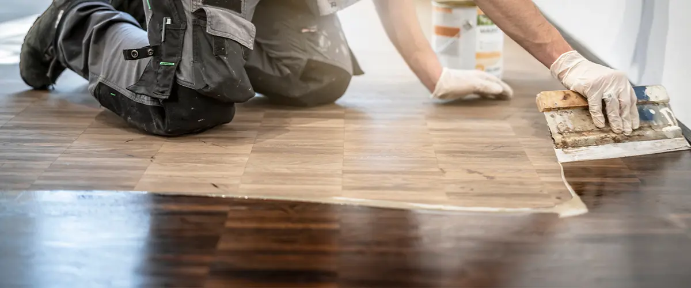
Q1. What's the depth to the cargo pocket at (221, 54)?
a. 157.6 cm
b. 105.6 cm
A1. a. 157.6 cm

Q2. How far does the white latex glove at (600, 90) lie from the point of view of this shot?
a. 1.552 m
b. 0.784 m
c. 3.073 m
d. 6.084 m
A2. a. 1.552 m

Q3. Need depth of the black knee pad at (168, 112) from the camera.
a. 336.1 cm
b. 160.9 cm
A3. b. 160.9 cm

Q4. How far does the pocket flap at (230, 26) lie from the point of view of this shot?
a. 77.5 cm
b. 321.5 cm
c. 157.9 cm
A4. c. 157.9 cm

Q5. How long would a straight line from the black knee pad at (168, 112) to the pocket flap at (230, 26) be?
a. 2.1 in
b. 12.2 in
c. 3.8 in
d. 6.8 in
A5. d. 6.8 in

